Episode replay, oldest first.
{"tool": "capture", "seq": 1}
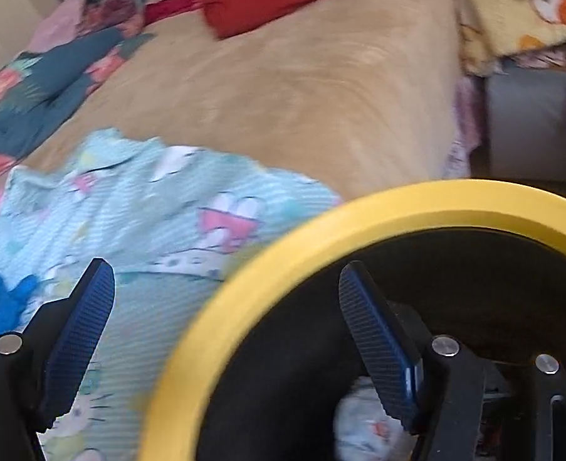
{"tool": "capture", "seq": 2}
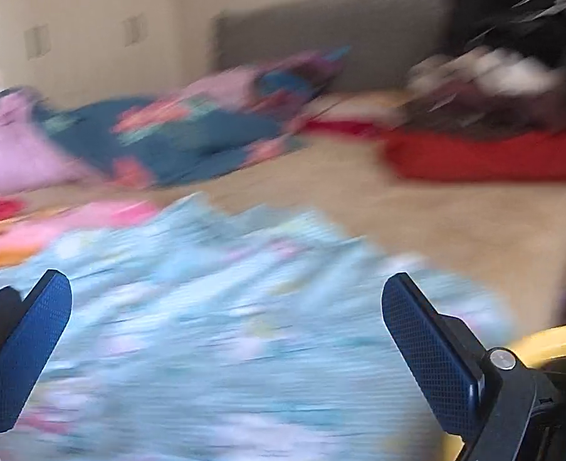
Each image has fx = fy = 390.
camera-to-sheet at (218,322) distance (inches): 15.8
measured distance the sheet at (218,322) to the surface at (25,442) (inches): 9.2
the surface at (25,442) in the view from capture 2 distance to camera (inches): 9.1
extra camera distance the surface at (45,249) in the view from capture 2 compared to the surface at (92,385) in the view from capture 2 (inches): 7.7
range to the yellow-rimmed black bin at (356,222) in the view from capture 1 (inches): 8.6
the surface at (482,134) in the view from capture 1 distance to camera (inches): 26.5
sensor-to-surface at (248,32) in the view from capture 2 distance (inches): 78.6
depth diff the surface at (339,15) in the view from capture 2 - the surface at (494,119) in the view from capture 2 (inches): 29.7
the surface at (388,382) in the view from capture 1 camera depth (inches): 3.2
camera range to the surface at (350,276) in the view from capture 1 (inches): 4.3
